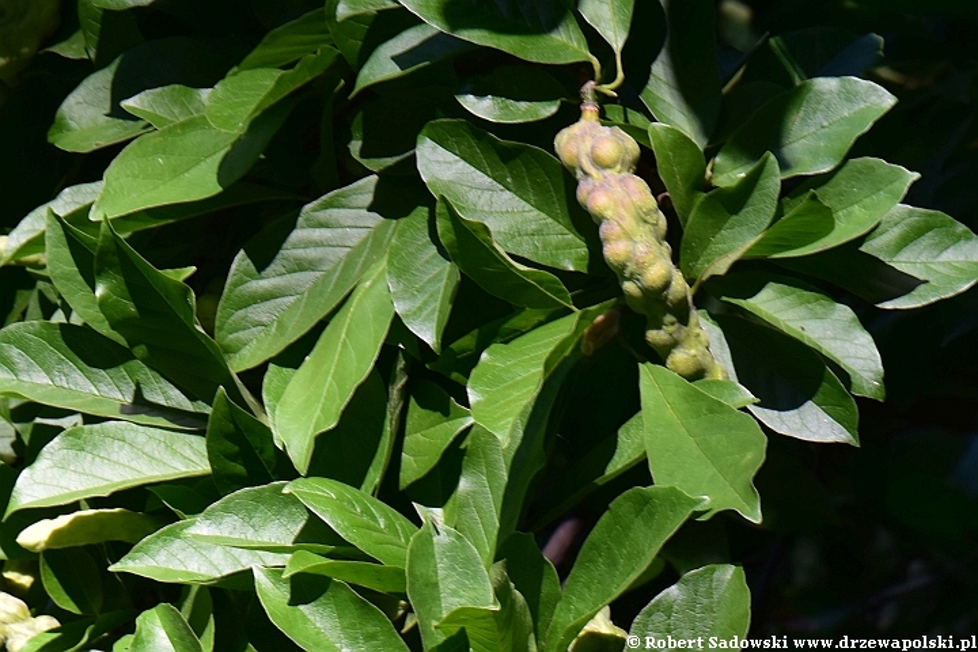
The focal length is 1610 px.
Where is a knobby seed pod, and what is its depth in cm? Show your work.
Position in the image: (636, 241)
Edges: (587, 88), (698, 376)
Apparent size = √((698 - 587)² + (376 - 88)²) = 309 px
Real size ≈ 11.5 cm
Distance from the camera = focal length · real size / apparent size = 1610 · 11.5 / 309 = 59.9 cm
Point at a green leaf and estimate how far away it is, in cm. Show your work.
Position in the image: (334, 368)
Edges: (288, 453), (386, 270)
Apparent size = √((386 - 288)² + (453 - 270)²) = 208 px
Real size ≈ 8.0 cm
Distance from the camera = focal length · real size / apparent size = 1610 · 8.0 / 208 = 61.9 cm
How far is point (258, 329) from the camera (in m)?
0.660
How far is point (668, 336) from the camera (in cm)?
60.5
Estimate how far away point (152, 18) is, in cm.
74.9
